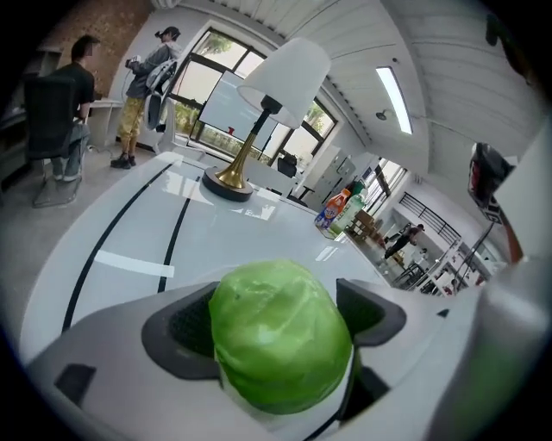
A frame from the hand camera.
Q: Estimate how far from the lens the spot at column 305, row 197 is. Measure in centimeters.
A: 292.7cm, roughly.
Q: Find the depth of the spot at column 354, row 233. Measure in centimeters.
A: The depth is 338.6cm.
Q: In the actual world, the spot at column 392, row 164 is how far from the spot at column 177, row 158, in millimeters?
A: roughly 6394mm
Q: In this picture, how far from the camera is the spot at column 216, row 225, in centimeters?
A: 18.3cm from the camera.
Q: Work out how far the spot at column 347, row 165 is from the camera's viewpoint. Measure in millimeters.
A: Somewhere near 2719mm.
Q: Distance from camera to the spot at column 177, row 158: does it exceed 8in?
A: Yes.
